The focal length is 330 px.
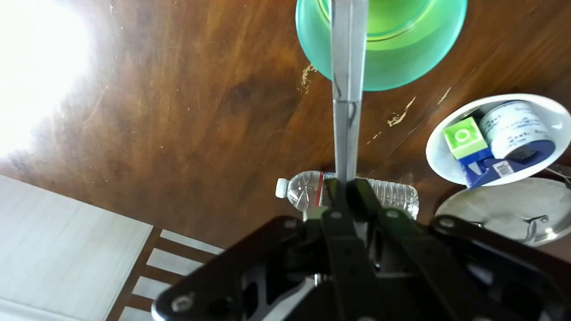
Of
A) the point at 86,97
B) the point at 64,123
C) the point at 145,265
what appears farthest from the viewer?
the point at 145,265

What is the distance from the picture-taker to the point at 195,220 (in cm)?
66.7

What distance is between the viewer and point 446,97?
0.36 metres

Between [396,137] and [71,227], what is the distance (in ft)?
3.98

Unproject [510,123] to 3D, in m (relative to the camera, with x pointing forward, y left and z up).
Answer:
(0.318, -0.216, 0.039)

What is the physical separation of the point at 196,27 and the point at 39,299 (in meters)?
1.14

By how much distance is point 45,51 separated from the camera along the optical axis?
1.347 feet

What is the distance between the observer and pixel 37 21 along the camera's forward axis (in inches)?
14.97

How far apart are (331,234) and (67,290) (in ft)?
4.21

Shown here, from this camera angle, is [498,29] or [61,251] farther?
[61,251]

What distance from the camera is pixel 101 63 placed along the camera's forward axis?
40.9cm

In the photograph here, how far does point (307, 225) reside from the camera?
126 millimetres

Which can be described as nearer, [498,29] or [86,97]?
[498,29]

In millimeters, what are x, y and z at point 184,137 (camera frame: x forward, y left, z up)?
(483, 152, 39)

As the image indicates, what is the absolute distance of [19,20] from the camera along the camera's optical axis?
384mm

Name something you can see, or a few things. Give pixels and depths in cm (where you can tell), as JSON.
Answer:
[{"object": "water bottle", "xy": [307, 189]}, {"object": "white bowl", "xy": [439, 151], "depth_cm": 38.3}, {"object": "silvery utensil", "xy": [347, 89]}]

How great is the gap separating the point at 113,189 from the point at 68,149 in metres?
0.11

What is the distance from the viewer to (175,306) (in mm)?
82
